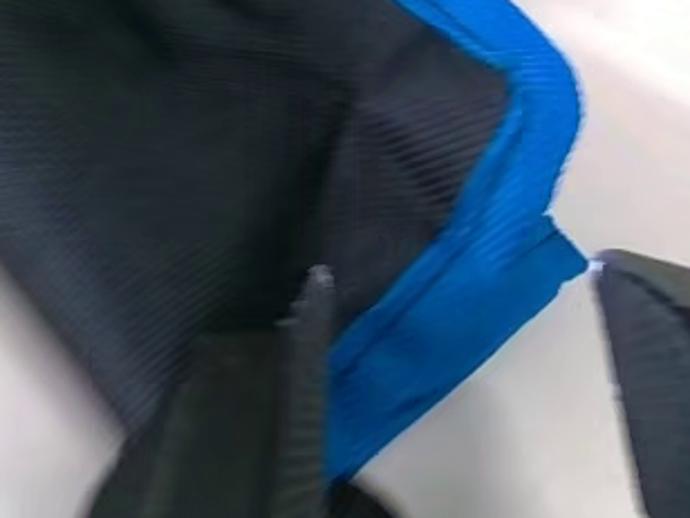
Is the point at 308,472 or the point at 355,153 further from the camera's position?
the point at 355,153

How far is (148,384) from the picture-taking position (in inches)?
3.88

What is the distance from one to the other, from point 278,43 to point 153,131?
0.028 m

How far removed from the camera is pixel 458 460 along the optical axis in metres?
0.114

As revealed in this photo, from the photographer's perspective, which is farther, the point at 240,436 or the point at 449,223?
the point at 449,223

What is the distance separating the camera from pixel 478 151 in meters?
0.122

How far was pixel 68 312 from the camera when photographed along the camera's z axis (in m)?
0.102

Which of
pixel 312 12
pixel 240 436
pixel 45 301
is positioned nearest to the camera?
pixel 240 436

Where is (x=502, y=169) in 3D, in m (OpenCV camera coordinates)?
(0.022, -0.012, 0.120)

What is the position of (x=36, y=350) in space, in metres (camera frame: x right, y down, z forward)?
(-0.035, 0.010, 0.102)

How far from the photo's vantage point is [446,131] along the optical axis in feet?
0.407

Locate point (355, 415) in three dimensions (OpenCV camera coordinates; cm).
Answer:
(0.1, 1.9, 11.0)

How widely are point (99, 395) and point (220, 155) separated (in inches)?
1.37

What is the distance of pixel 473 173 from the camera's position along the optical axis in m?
0.120

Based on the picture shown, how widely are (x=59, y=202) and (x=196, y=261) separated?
0.058 feet

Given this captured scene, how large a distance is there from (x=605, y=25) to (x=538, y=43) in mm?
71

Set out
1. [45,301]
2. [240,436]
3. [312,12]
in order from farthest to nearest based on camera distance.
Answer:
1. [312,12]
2. [45,301]
3. [240,436]

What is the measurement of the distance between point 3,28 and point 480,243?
70 millimetres

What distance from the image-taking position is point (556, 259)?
12.5 cm

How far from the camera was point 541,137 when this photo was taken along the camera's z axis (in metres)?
0.123

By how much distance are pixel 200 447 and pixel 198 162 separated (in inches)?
2.12

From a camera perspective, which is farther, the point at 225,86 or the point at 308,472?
the point at 225,86

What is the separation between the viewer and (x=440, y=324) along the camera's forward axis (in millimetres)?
116
